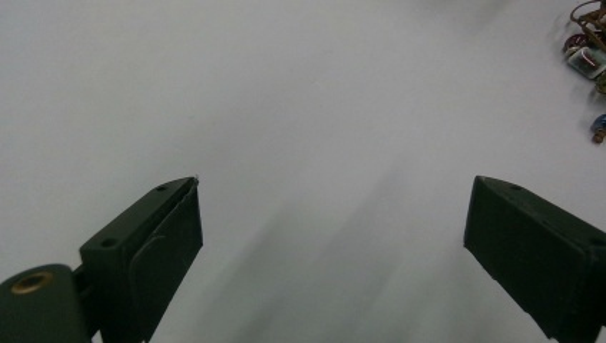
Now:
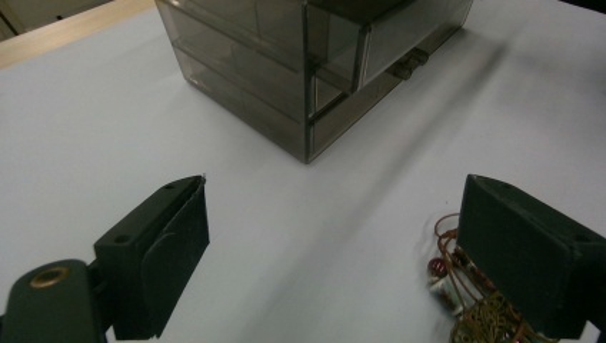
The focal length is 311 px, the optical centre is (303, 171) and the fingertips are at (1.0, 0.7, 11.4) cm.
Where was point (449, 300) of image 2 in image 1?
[590, 63]
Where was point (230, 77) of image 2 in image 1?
out of view
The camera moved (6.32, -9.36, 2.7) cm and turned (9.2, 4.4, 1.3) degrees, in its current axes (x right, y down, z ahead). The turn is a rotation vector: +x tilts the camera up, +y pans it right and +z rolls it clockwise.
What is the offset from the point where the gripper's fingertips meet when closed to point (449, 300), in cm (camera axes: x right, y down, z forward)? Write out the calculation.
Match in image 1: (590, 63)
Lens distortion: small
With the camera's turn undone = (590, 63) rotated by (-9.2, -4.4, -1.3) degrees = (537, 116)
Disparity in y = 116 - 300 = -184 px
Pixels from centre = 116 - 171 = -55 px
Depth = (focal length * move down - pixels from centre * move ahead) / disparity = (311 * (-9.36) - (-55) * 2.7) / (-184) = (-2910.96 - (-148.5)) / (-184) = -2762.46 / (-184) = 15.0 cm
Right of the camera = (x - centre x) * depth / focal length = (449 - 303) * 15.0 / 311 = 7.0 cm
Down from the camera = (y - centre y) * depth / focal length = (300 - 171) * 15.0 / 311 = 6.2 cm
Offset = (right, down, depth) - fingertips = (7.0, 6.2, 15.0) - (1.0, 0.7, 11.4) = (6.0, 5.5, 3.6) cm
Is that point where the fingertips would close? no
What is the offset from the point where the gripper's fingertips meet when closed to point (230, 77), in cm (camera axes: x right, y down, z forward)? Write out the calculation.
Match in image 1: out of view, so can't triangulate
Depth by eye ≈ 19.6 cm
Right of the camera = (x - centre x) * depth / focal length = (230 - 303) * 19.6 / 311 = -4.6 cm
Down from the camera = (y - centre y) * depth / focal length = (77 - 171) * 19.6 / 311 = -5.9 cm
Offset = (right, down, depth) - fingertips = (-4.6, -5.9, 19.6) - (1.0, 0.7, 11.4) = (-5.6, -6.6, 8.2) cm
Is that point where the fingertips would close? no
